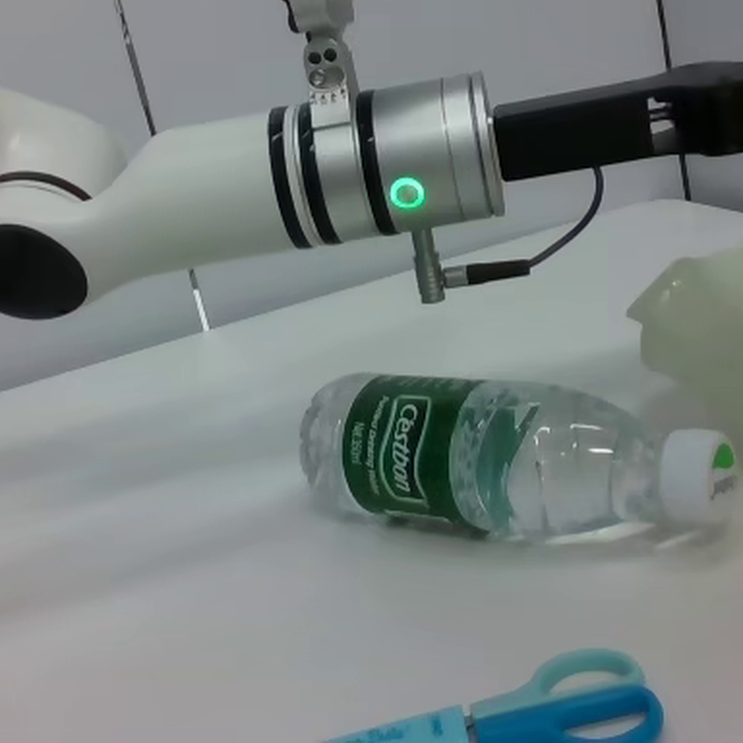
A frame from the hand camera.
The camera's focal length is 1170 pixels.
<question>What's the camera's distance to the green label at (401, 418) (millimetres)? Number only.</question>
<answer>469</answer>
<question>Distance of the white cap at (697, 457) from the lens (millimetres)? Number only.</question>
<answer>410</answer>
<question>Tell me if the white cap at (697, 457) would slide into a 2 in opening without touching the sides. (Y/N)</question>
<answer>Y.</answer>
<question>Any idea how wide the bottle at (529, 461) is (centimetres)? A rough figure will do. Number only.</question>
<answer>6</answer>
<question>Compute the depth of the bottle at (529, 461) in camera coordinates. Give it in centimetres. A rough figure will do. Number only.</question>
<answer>44</answer>
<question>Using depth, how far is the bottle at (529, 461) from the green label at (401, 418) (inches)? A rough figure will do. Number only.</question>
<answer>2</answer>
